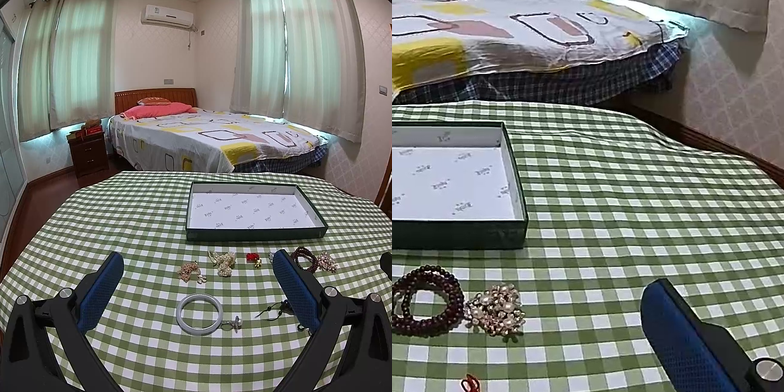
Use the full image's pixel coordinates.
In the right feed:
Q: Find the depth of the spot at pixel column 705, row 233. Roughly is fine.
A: 47 cm.
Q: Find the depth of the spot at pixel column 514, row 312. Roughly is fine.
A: 31 cm.
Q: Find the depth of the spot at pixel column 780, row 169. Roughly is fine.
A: 173 cm.
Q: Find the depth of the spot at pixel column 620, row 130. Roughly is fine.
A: 71 cm.
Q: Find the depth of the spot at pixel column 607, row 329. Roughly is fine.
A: 32 cm.
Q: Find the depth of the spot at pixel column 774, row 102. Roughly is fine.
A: 164 cm.
